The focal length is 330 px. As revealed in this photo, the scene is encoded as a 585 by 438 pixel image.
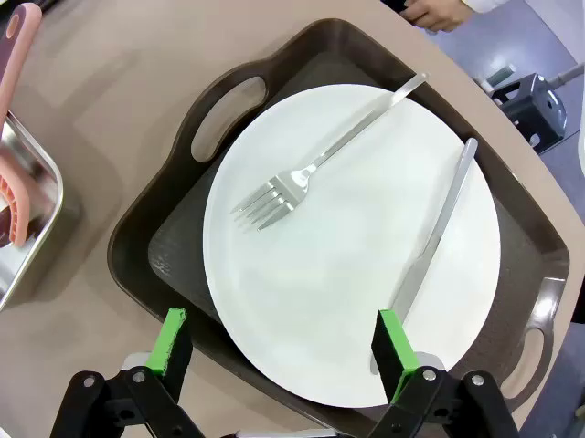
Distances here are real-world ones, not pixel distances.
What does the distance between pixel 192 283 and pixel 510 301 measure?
307 mm

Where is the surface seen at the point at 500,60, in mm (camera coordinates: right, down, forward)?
(1136, -902, 1406)

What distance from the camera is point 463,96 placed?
1.008 ft

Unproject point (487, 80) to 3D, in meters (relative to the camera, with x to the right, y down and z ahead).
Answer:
(0.968, -0.719, 1.342)

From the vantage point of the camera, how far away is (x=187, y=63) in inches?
9.93

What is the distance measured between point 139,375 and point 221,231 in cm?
13.9

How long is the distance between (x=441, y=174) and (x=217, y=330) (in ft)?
0.726

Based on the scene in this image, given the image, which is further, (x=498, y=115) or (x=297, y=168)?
(x=498, y=115)

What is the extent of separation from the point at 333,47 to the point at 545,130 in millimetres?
1283

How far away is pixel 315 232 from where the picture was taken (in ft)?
0.793

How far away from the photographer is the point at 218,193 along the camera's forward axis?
0.726 feet

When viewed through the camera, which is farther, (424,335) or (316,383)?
(424,335)

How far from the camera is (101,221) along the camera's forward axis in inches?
8.85

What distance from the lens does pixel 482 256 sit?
261 millimetres

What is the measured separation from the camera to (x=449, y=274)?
257mm

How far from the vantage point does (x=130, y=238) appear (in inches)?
8.28

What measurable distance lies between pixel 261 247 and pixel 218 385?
0.369ft

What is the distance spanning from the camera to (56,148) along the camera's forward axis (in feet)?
0.728

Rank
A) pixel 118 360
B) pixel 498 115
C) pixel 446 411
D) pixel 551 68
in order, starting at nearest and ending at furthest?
pixel 446 411 → pixel 118 360 → pixel 498 115 → pixel 551 68

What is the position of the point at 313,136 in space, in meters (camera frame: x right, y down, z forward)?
(0.015, -0.066, 0.243)

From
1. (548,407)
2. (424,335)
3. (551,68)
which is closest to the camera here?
(424,335)

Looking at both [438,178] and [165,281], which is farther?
[438,178]
